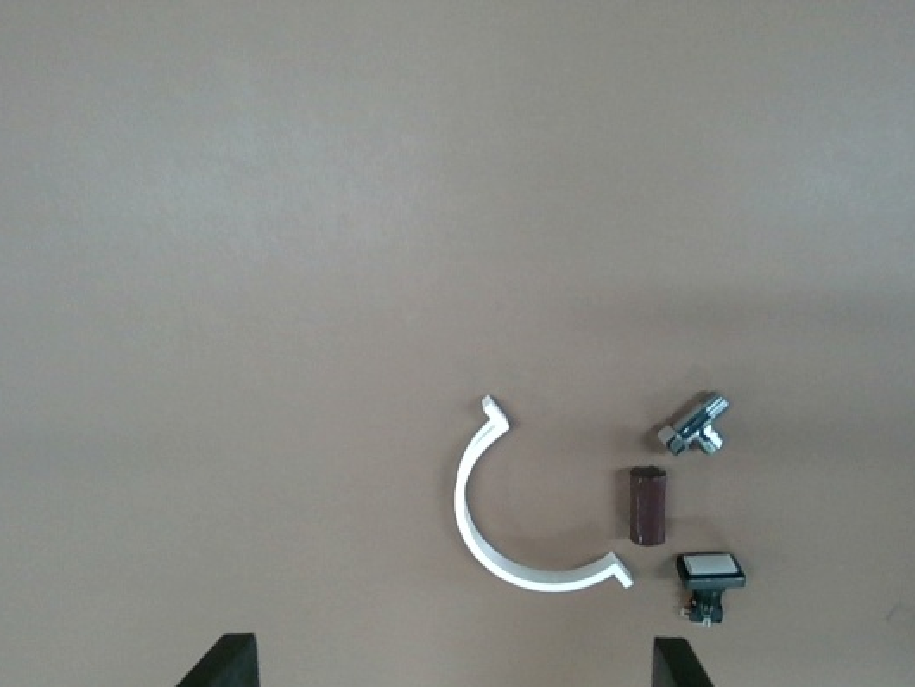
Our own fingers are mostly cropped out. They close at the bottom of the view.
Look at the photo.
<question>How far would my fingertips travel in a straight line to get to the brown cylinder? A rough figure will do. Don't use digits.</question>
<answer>Four hundred one millimetres</answer>
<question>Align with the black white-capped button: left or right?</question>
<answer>Right</answer>
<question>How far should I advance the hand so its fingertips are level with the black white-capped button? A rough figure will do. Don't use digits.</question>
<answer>Three hundred eighty-four millimetres</answer>
